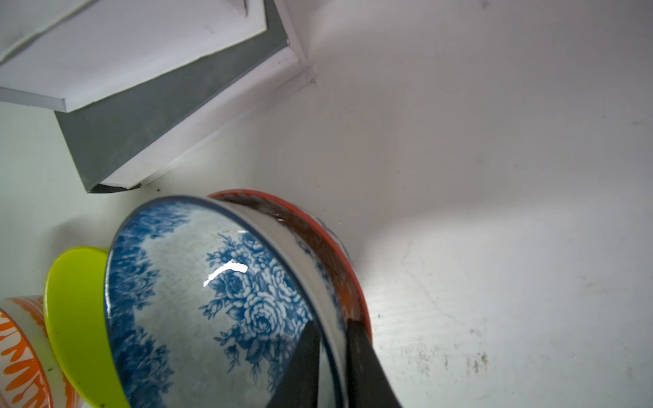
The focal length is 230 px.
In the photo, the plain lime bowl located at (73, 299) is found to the left of the gripper.
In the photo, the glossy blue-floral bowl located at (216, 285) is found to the left of the gripper.
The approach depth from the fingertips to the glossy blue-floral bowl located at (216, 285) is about 2.7 cm.
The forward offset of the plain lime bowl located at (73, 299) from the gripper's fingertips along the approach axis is 5.2 cm.
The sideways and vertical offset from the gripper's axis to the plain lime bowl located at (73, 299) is 18.1 cm to the left and 4.2 cm down.
